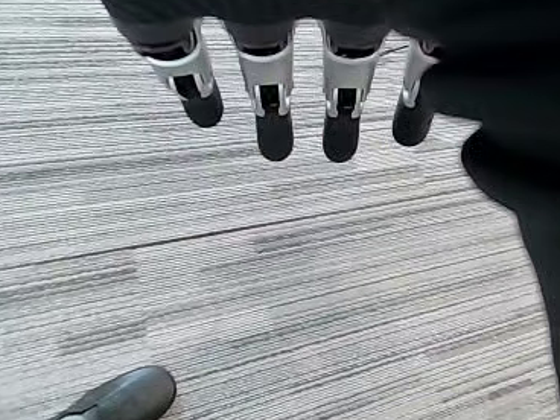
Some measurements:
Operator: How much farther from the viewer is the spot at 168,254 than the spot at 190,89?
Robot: 40.2 centimetres.
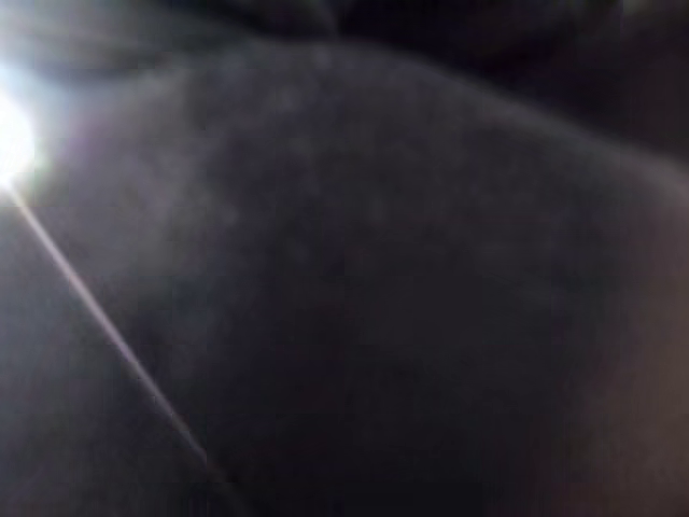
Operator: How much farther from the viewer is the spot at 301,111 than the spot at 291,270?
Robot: 2.3 centimetres.
